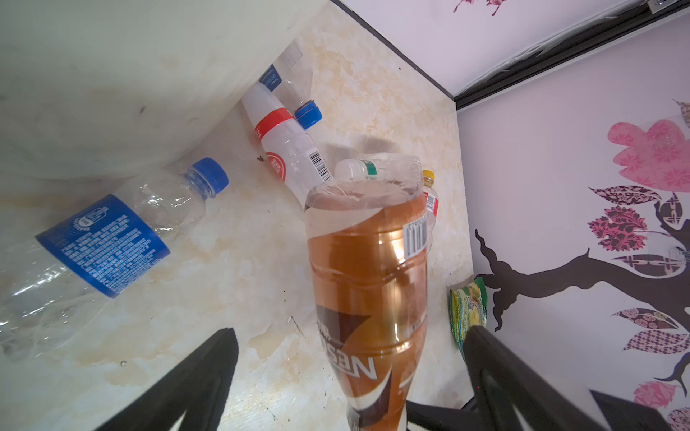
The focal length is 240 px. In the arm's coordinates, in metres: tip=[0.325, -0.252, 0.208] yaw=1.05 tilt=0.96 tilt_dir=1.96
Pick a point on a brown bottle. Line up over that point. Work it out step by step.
Brown bottle: pixel (362, 349)
Spot straight below the gripper: (338, 341)
Error right in the picture ≈ 0.010 m
Error up in the picture ≈ -0.003 m
Picture right, in the arm's axes = (cos(yaw), sin(yaw)) = (cos(1.05), sin(1.05)) = (0.498, 0.867)
Picture up, in the arm's axes = (-sin(yaw), cos(yaw)) = (-0.867, 0.498)
Move = error right * picture right + error up * picture up = 0.010 * (0.498, 0.867) + (-0.003) * (-0.867, 0.498) = (0.008, 0.007) m
Target = tip + move = (0.325, -0.252) + (0.008, 0.007) = (0.333, -0.245) m
Length of the move = sqrt(0.008^2 + 0.007^2) = 0.011 m
Lined up before moving (within 0.02 m)? 0.011 < 0.02, so yes
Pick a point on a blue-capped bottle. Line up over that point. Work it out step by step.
Blue-capped bottle: pixel (73, 268)
Spot straight below the gripper: (338, 341)
Error right in the picture ≈ -0.091 m
Error up in the picture ≈ 0.028 m
Picture right, in the arm's axes = (cos(yaw), sin(yaw)) = (cos(1.05), sin(1.05)) = (0.498, 0.867)
Picture up, in the arm's axes = (-sin(yaw), cos(yaw)) = (-0.867, 0.498)
Move = error right * picture right + error up * picture up = -0.091 * (0.498, 0.867) + 0.028 * (-0.867, 0.498) = (-0.070, -0.065) m
Target = tip + move = (0.325, -0.252) + (-0.070, -0.065) = (0.255, -0.317) m
Length of the move = sqrt((-0.070)^2 + (-0.065)^2) = 0.096 m
Lined up before moving (within 0.02 m)? 0.096 >= 0.02, so no
